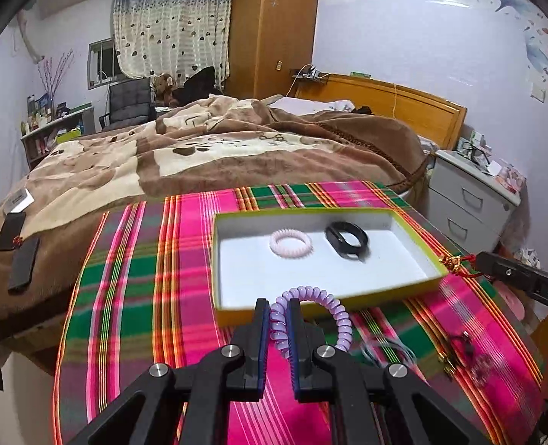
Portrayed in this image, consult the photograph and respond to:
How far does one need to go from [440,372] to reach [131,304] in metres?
0.333

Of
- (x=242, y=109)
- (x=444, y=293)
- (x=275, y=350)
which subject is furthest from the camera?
(x=242, y=109)

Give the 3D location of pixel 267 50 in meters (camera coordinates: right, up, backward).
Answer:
(-0.061, 1.473, -1.598)

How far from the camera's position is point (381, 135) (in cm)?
85.9

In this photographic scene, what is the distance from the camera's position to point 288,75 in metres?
1.798

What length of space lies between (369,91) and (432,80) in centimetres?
46.5

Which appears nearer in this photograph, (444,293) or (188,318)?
(188,318)

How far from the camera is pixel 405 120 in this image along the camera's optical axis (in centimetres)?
115.6

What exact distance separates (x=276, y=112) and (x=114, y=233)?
133.1cm

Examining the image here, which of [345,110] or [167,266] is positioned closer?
[167,266]

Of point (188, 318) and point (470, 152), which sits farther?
point (470, 152)

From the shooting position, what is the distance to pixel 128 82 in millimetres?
1681

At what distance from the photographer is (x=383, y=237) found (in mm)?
336

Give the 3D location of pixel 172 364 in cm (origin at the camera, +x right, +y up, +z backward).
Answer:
(-9.0, -12.0, -16.1)

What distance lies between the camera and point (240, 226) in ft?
1.023

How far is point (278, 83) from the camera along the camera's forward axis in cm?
181.0

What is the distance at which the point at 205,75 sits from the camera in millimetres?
2071

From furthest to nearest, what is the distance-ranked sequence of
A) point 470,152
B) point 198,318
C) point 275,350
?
1. point 470,152
2. point 198,318
3. point 275,350

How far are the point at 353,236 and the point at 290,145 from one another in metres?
0.639

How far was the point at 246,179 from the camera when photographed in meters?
0.615

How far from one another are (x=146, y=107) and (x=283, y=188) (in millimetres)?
2174

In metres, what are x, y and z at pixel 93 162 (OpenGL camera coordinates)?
(-0.692, 0.251, -0.683)

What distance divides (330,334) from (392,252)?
173 millimetres
